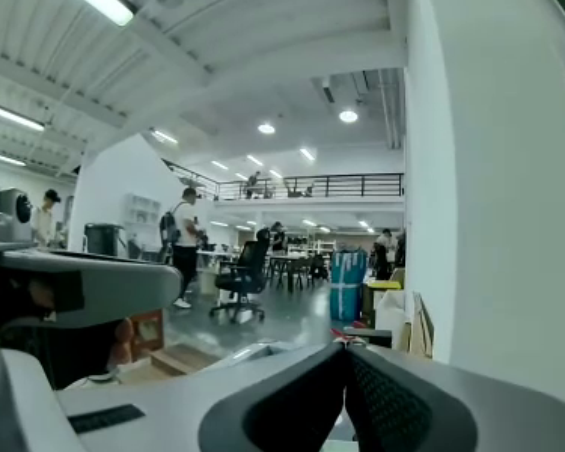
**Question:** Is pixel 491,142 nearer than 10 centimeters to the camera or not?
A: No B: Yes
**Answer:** A: No

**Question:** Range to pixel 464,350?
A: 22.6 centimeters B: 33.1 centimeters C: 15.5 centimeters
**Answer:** C: 15.5 centimeters

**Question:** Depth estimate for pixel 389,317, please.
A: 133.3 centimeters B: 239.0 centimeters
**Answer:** A: 133.3 centimeters

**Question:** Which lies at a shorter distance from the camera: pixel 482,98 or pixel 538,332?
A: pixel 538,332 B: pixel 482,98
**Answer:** A: pixel 538,332

